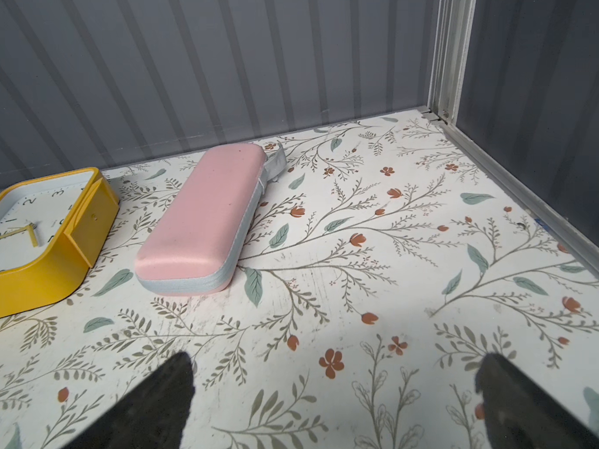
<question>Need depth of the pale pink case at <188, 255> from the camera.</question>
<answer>The camera is separated from the pale pink case at <188, 255> by 22 cm.</answer>
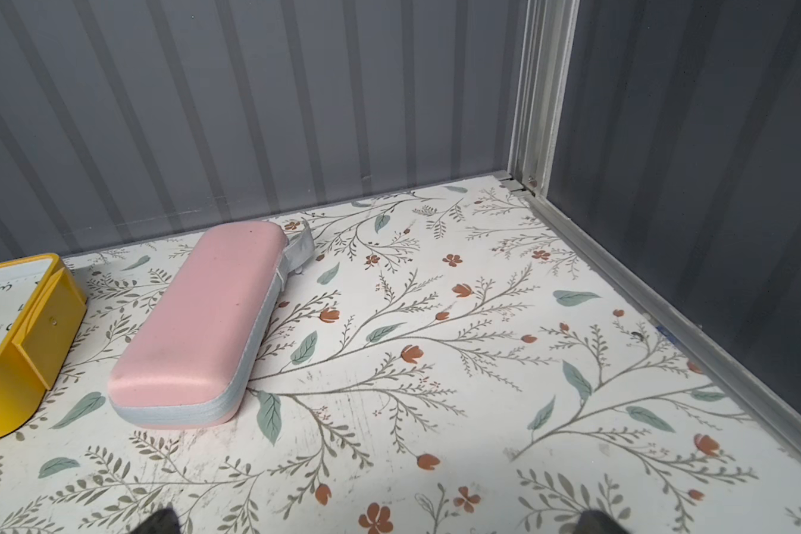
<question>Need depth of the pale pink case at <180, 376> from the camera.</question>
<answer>The camera is separated from the pale pink case at <180, 376> by 22 cm.</answer>
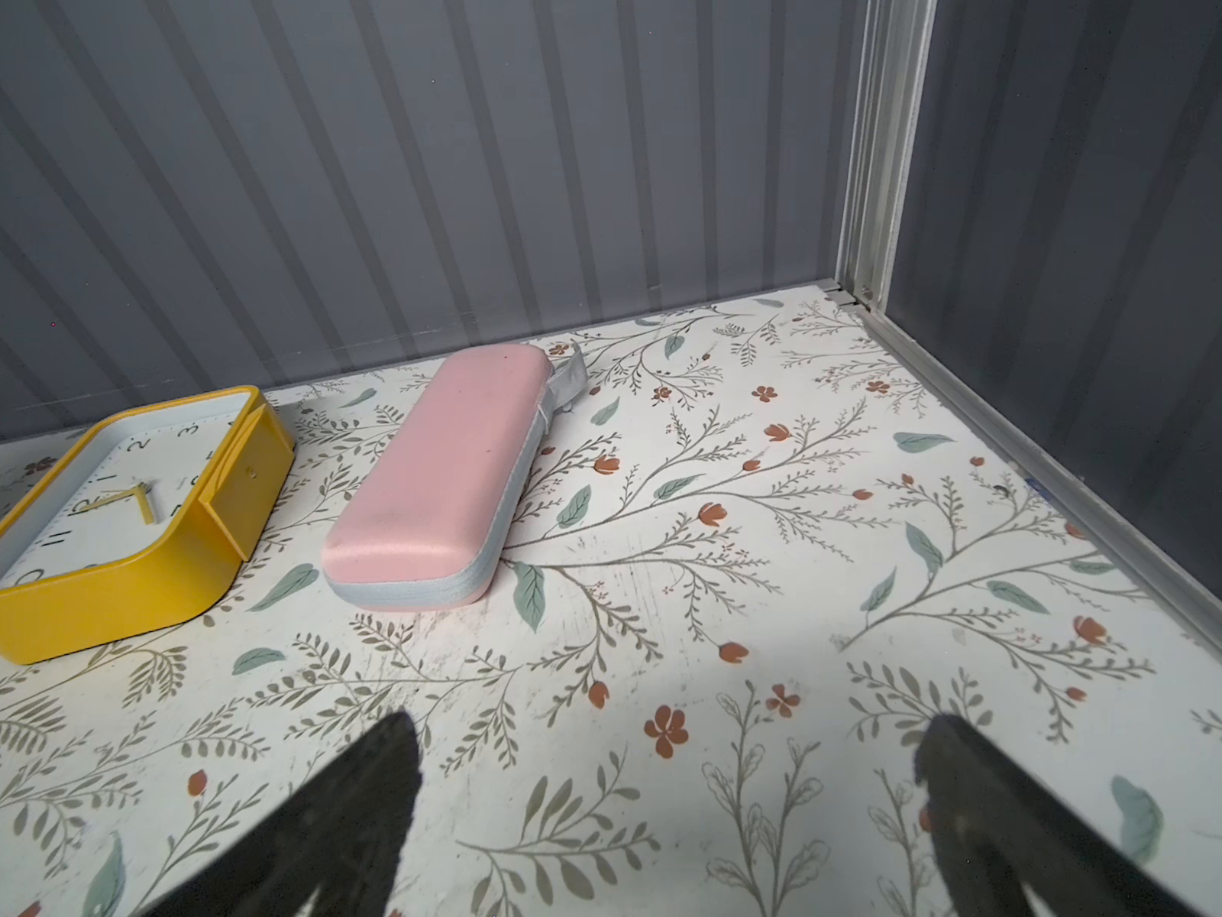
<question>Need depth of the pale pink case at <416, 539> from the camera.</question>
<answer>The camera is separated from the pale pink case at <416, 539> by 22 cm.</answer>
